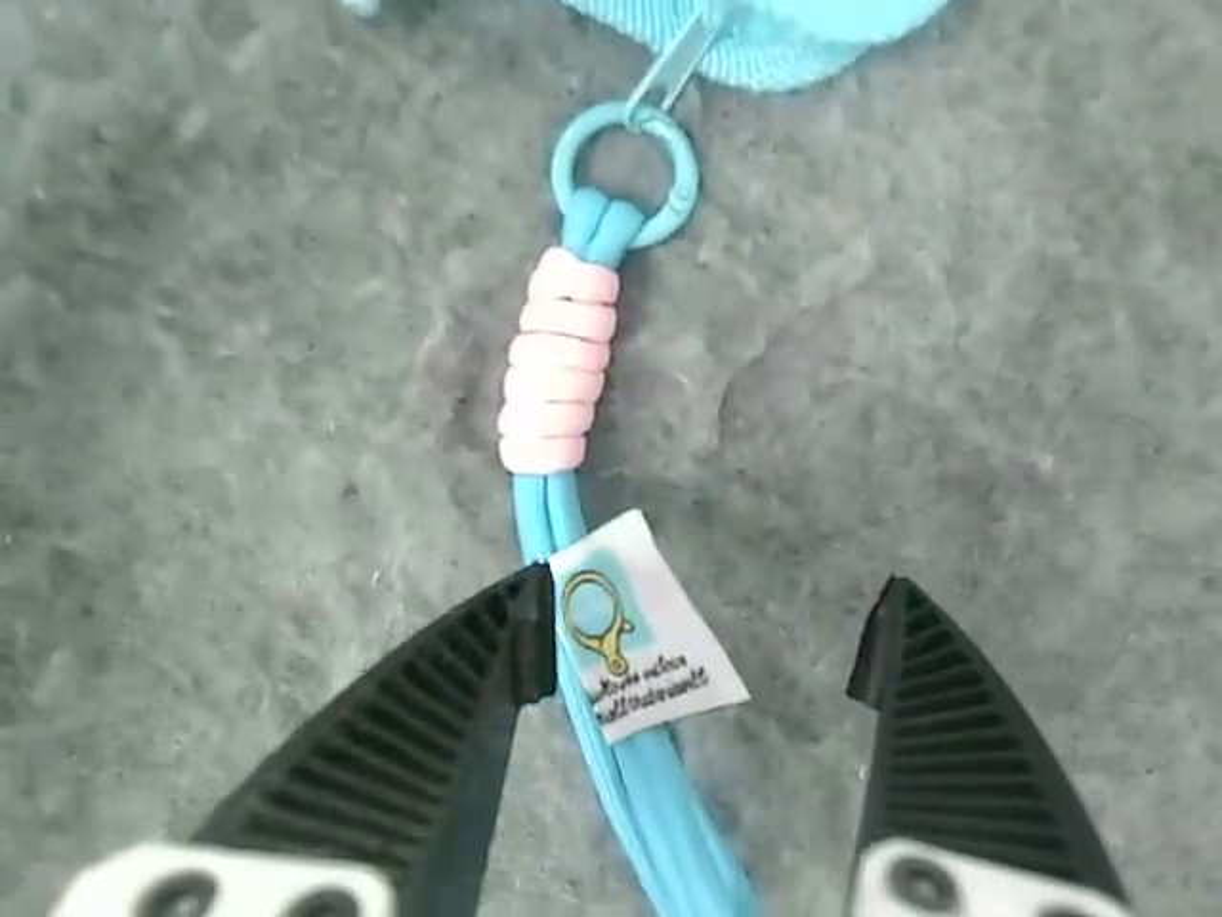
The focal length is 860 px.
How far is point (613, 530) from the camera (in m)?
0.132
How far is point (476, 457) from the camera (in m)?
0.146
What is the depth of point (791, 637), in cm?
15.2
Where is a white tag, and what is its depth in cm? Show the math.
Pixel: (655, 667)
Edges: (587, 536), (678, 718)
Apparent size = sqrt((678 - 587)^2 + (718 - 536)^2) = 203 px
Actual size: about 3.2 cm
Distance = focal length * actual size / apparent size = 860 * 3.2 / 203 = 13.6 cm
